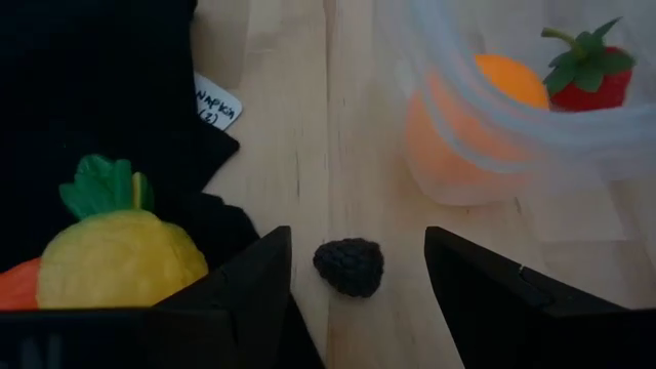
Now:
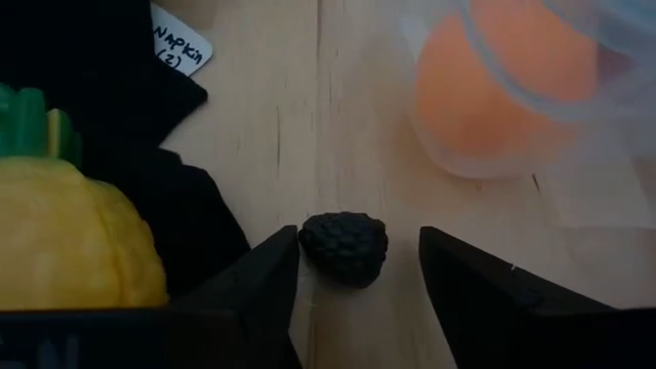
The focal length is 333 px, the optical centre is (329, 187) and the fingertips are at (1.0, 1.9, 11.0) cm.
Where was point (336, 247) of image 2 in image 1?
[340, 267]
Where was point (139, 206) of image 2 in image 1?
[195, 240]
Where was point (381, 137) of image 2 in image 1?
[382, 173]
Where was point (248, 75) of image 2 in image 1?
[271, 126]
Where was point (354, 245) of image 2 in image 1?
[354, 264]
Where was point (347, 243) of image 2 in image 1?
[348, 263]
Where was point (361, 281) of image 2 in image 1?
[363, 292]
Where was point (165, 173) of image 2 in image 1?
[210, 213]
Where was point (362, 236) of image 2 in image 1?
[359, 256]
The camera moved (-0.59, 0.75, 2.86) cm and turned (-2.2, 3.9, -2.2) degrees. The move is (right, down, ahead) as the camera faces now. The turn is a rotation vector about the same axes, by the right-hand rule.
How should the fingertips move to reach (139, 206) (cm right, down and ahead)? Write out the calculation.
In image 1: (195, 240)
Lens distortion: small
Corrected for the turn = (195, 240) rotated by (2.2, -3.9, 2.2) degrees = (167, 223)
Shift in x = 167 − 139 = 28 px
Pixels from centre = 167 − 329 = -162 px
Depth = (focal length × move right − pixels from centre × move ahead) ÷ shift = (333 × (-0.59) − (-162) × 2.86) ÷ 28 = (-196.47 − (-463.32)) ÷ 28 = 266.85 ÷ 28 = 9.5 cm
Right of the camera = (x − centre x) × depth ÷ focal length = (139 − 329) × 9.5 ÷ 333 = -5.4 cm
Down from the camera = (y − centre y) × depth ÷ focal length = (206 − 187) × 9.5 ÷ 333 = 0.5 cm
Offset = (right, down, depth) − fingertips = (-5.4, 0.5, 9.5) − (1.0, 1.9, 11.0) = (-6.4, -1.4, -1.5) cm
Is that point where the fingertips would close? no
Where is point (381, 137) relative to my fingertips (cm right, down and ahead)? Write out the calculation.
In image 1: (382, 173)
Lens distortion: small
Corrected for the turn = (382, 173) rotated by (2.2, -3.9, 2.2) degrees = (360, 162)
Shift in y = 162 − 137 = 25 px
Pixels from centre = 162 − 187 = -25 px
Depth = (focal length × move down − pixels from centre × move ahead) ÷ shift = (333 × 0.75 − (-25) × 2.86) ÷ 25 = (249.75 − (-71.5)) ÷ 25 = 321.25 ÷ 25 = 12.8 cm
Right of the camera = (x − centre x) × depth ÷ focal length = (381 − 329) × 12.8 ÷ 333 = 2.0 cm
Down from the camera = (y − centre y) × depth ÷ focal length = (137 − 187) × 12.8 ÷ 333 = -1.9 cm
Offset = (right, down, depth) − fingertips = (2.0, -1.9, 12.8) − (1.0, 1.9, 11.0) = (1.0, -3.8, 1.8) cm
Is that point where the fingertips would close? no
